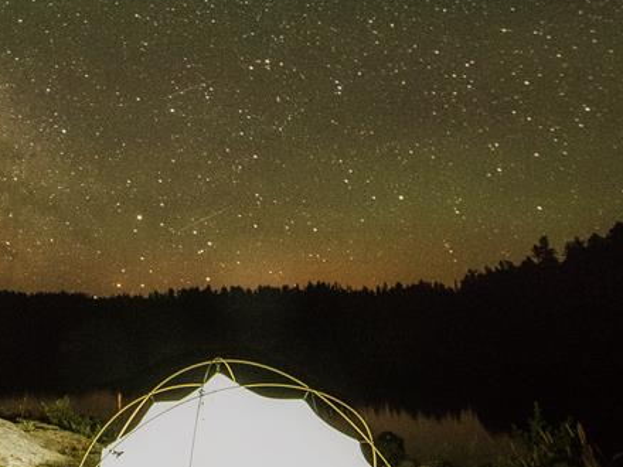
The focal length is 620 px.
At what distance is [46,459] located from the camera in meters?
8.90

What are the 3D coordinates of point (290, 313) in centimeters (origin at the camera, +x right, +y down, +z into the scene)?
(-332, 871, 7144)

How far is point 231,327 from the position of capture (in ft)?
206

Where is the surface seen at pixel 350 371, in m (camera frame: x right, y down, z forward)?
(1.68, 8.58, 42.11)

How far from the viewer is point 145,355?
168 feet

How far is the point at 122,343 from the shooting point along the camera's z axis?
58449 millimetres

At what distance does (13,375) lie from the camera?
1461 inches

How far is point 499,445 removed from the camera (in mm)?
18832

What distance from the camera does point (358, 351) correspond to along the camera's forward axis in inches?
2111

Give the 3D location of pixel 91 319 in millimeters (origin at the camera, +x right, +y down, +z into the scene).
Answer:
(-26305, 10275, 70219)

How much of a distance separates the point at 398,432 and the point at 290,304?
5553 centimetres

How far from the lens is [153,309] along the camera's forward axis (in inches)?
2801

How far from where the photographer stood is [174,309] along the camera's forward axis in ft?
237
